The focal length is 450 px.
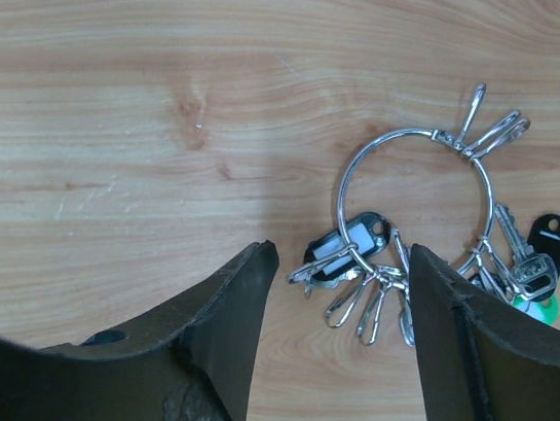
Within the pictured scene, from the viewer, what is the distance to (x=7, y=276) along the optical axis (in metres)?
0.237

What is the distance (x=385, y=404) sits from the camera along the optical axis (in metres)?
0.233

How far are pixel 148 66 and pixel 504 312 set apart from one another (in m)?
0.203

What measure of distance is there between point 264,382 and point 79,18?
0.204 meters

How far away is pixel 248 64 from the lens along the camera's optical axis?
0.743 ft

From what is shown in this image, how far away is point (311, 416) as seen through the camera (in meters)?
0.235

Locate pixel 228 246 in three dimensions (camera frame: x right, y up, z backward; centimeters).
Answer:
(-2.5, -1.8, -23.2)

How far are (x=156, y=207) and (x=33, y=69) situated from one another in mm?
89

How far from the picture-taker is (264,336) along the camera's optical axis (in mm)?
233

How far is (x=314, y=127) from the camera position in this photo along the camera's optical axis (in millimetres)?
227

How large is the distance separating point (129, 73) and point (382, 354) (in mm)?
193

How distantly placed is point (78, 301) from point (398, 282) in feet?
0.527

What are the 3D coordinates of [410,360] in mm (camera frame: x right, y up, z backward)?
(70, -80, -231)

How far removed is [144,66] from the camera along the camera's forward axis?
0.229 metres

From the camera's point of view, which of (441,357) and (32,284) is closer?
(441,357)

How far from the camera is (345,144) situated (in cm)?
22.6

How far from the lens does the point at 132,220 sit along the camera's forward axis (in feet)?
0.764

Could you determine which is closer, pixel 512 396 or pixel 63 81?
pixel 512 396

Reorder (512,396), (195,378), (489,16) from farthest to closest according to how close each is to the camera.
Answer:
(489,16), (195,378), (512,396)

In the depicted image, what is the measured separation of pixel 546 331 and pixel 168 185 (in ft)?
0.625

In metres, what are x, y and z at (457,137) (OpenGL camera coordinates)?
(0.092, 0.038, -0.218)

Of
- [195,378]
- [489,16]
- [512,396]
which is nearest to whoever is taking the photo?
[512,396]

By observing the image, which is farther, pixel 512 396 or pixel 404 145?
pixel 404 145
